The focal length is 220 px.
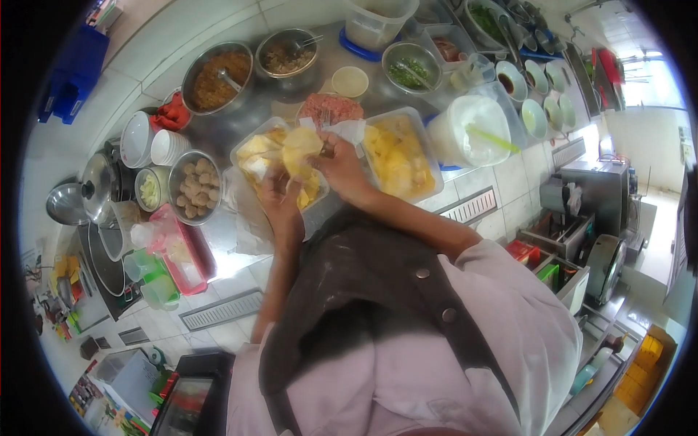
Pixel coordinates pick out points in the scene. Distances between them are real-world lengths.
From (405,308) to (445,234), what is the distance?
0.716 feet

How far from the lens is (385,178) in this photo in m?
0.555

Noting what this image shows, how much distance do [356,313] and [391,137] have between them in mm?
462

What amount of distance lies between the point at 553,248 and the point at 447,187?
1.088 metres

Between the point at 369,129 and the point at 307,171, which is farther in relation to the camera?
the point at 369,129

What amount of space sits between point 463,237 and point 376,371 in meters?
0.290

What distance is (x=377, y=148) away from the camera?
0.538m

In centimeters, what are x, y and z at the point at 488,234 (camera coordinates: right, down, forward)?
(111.3, 11.9, 172.5)

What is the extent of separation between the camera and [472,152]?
42.8 centimetres

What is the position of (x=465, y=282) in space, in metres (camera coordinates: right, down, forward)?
(0.109, 0.064, 0.208)

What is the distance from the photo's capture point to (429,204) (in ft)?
5.148

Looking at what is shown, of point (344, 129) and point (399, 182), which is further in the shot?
point (399, 182)

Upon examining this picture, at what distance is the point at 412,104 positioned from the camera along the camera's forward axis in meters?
0.575

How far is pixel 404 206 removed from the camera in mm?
376

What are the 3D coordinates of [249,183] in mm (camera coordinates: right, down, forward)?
(-282, -94, 506)

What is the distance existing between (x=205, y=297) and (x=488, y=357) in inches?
87.38

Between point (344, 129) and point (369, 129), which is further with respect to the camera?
point (369, 129)

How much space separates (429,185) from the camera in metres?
0.582

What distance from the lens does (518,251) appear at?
1465mm

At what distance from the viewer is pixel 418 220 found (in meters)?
0.373

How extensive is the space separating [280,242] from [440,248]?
27.4cm
